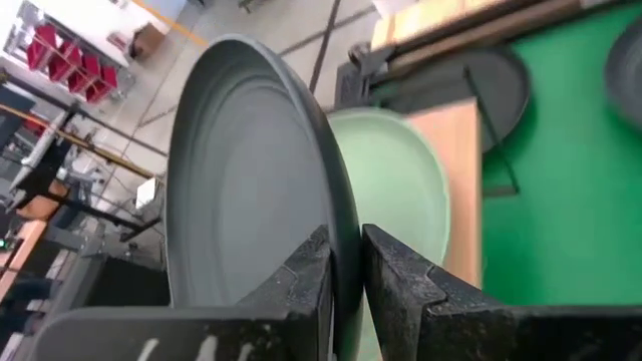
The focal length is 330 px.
Prompt: Would the hand remain short of the dark plate at (259, 184) following a 3 cm forward move along its axis? Return a boolean.
Response: true

Prompt: Sideways distance, fingertips to the dark plate at (259, 184), in centimetres?
Response: left by 4.4 cm

